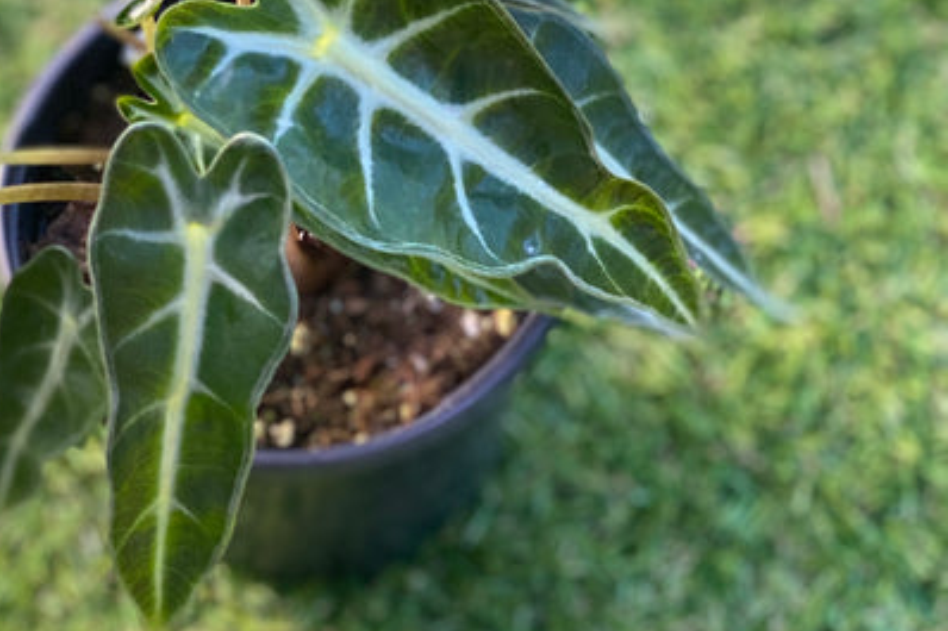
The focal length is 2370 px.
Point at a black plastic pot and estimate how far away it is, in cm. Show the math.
Position in the image: (303, 482)
Edge pixels: (17, 110), (432, 529)
Span in pixels = sqrt((432 - 17)**2 + (529 - 110)**2) = 590 px
Actual span ~ 14.1 cm
Depth = focal length * actual span / span in pixels = 2370 * 14.1 / 590 = 56.6 cm
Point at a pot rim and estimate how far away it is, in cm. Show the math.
Position in the image: (270, 453)
Edge pixels: (13, 125), (451, 425)
Span in pixels = sqrt((451 - 13)**2 + (425 - 125)**2) = 531 px
Actual span ~ 11.9 cm
Depth = focal length * actual span / span in pixels = 2370 * 11.9 / 531 = 53.1 cm
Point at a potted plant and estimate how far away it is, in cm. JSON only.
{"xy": [256, 122], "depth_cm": 44.9}
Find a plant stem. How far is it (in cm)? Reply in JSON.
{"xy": [3, 196], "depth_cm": 48.1}
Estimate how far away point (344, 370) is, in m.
0.570
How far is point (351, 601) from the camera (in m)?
0.633
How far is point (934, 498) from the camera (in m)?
0.631
